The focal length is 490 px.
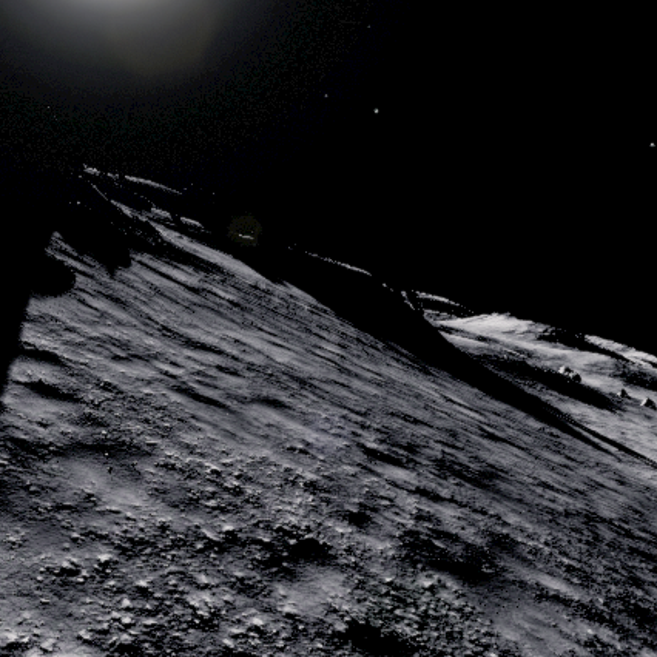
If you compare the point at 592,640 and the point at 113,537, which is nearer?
the point at 113,537

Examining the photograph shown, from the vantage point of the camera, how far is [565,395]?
58479 mm

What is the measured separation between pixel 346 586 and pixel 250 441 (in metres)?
2.53

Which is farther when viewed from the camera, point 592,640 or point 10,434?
point 592,640

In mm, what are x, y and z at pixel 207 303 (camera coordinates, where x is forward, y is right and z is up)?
(14358, -3645, 729)

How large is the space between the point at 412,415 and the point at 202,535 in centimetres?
945

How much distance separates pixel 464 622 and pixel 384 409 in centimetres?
729

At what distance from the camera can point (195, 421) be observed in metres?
6.46

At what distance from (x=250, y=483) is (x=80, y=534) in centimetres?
227

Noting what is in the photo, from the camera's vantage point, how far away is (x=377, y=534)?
600 cm

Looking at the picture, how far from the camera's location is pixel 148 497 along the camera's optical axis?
446cm

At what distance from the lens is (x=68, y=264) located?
10.4 m

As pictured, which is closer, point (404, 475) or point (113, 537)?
point (113, 537)

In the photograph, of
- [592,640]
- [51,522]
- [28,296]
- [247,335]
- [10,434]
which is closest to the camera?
[51,522]

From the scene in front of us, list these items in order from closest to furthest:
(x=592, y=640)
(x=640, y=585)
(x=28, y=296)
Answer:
(x=592, y=640) < (x=28, y=296) < (x=640, y=585)

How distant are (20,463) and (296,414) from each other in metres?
5.24

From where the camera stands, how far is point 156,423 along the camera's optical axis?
19.3 feet

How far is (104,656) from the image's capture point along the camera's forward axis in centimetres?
283

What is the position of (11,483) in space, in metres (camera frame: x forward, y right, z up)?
(3.73, -2.54, -1.25)

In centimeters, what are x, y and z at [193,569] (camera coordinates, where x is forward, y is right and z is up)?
(388, -109, -193)

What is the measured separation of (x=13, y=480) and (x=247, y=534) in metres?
2.12

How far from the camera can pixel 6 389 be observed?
194 inches

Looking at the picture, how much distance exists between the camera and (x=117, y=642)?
117 inches
